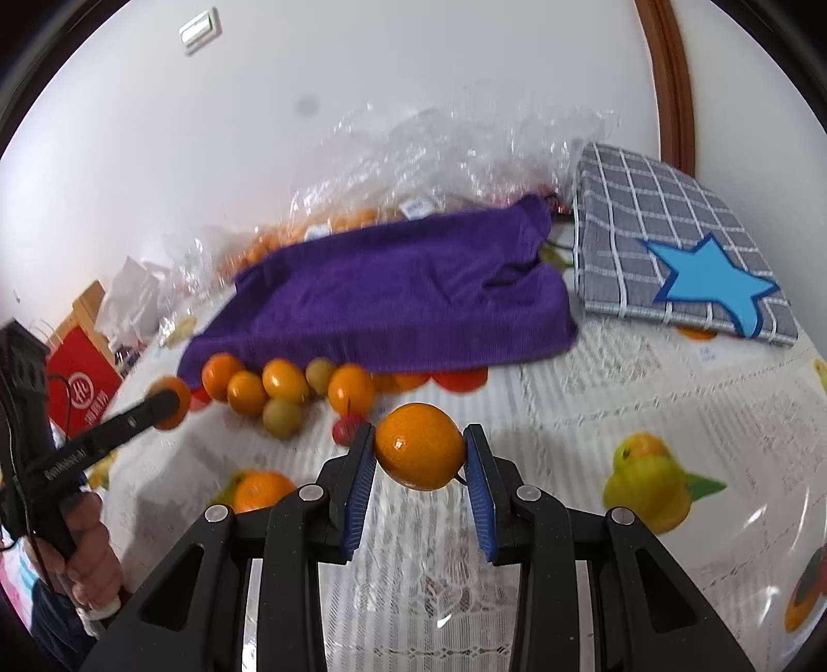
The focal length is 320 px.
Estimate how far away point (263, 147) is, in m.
0.440
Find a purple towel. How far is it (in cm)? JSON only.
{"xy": [443, 292], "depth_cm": 27.8}
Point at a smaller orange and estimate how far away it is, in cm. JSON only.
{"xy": [245, 391], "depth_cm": 21.5}
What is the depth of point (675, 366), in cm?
17.0
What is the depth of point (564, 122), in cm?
28.1
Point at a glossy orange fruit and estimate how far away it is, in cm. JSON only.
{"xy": [420, 446], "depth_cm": 10.2}
